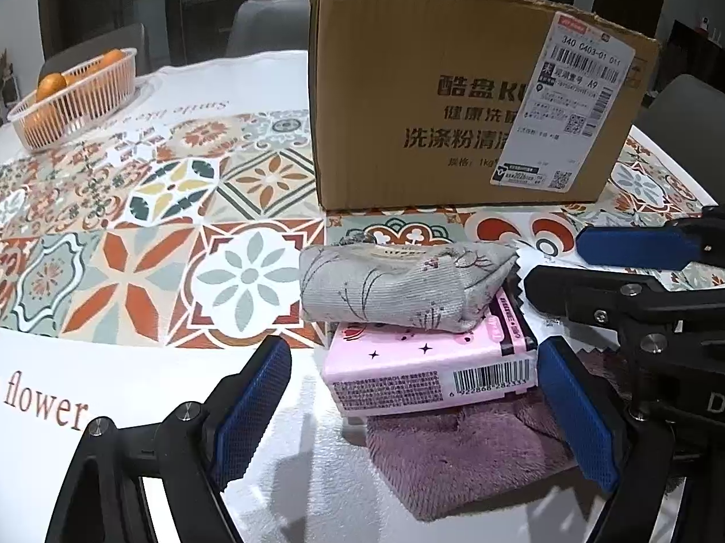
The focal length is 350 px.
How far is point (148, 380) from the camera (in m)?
0.130
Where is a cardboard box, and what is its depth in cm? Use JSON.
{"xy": [400, 49], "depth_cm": 16.1}
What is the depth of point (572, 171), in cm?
24.7
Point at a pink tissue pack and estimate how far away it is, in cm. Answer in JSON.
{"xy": [381, 369], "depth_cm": 10.8}
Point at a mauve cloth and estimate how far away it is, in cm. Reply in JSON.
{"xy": [445, 459], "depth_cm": 10.9}
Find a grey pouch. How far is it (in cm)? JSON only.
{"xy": [445, 288], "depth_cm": 10.8}
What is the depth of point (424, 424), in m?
0.121
